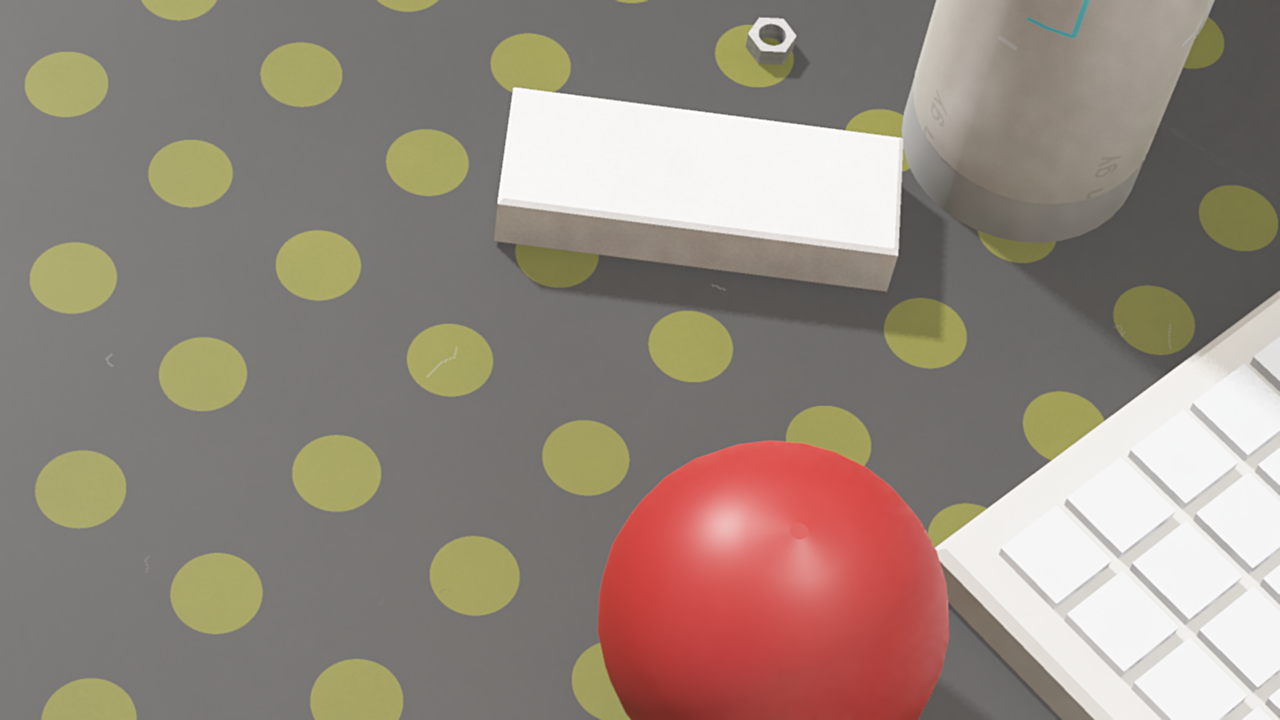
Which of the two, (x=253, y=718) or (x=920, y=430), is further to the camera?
(x=920, y=430)

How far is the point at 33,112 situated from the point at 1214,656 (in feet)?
0.916

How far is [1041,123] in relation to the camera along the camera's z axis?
0.615 metres

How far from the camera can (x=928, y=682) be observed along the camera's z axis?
542mm

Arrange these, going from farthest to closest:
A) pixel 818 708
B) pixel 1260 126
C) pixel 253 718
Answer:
pixel 1260 126 > pixel 253 718 > pixel 818 708

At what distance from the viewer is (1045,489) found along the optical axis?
1.969 ft

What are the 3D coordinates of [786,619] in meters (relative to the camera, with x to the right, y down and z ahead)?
(0.026, 0.046, 0.522)

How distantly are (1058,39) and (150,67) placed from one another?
0.203m

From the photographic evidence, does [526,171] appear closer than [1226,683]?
No

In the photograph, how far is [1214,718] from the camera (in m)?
0.572

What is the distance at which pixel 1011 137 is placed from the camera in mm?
622

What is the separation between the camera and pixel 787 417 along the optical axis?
2.033 ft

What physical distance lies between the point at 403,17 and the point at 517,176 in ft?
0.206

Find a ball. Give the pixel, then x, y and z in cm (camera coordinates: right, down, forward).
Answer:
(773,593), at (2.4, 4.2, 52.3)

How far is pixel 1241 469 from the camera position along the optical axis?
0.607 metres

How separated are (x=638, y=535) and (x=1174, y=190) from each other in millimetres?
186

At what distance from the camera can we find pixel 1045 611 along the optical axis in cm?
58.5

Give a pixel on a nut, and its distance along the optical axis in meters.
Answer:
[774,32], 0.673 meters

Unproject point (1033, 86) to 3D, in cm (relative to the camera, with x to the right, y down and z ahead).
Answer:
(8.2, -5.7, 60.7)
